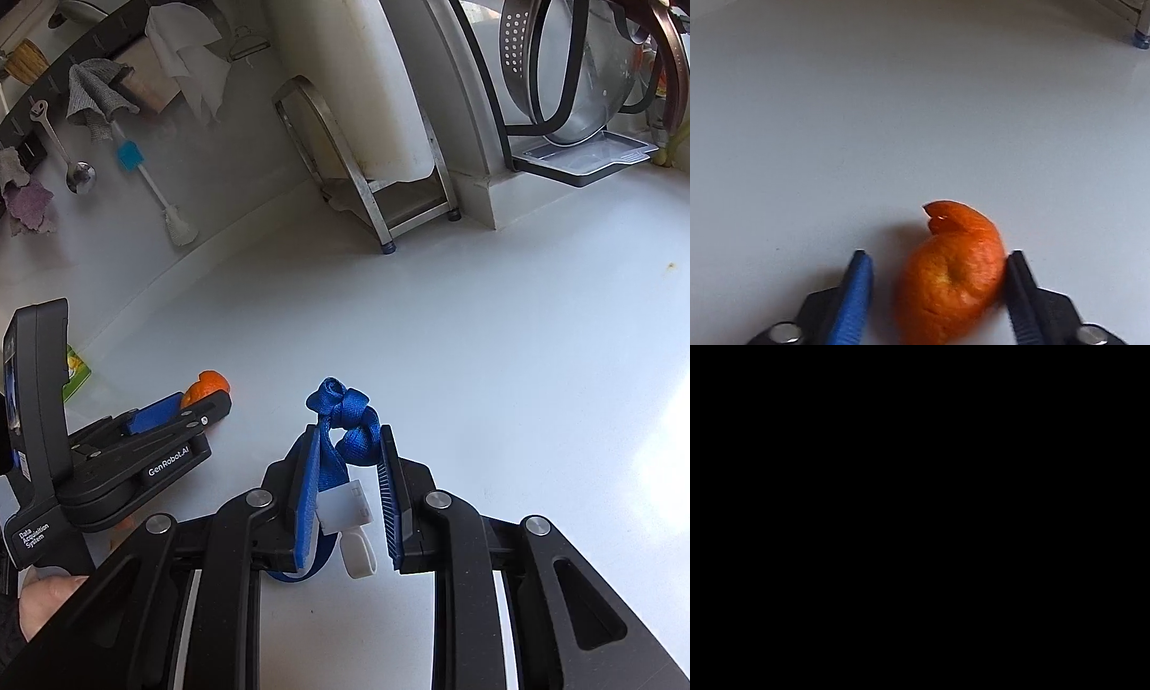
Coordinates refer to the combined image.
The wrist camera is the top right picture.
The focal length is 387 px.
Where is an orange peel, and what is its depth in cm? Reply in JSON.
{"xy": [947, 283], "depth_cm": 10.7}
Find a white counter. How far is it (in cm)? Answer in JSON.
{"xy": [938, 89], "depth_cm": 18.9}
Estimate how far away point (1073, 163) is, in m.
0.16
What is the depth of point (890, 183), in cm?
15.4
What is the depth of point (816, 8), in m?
0.25
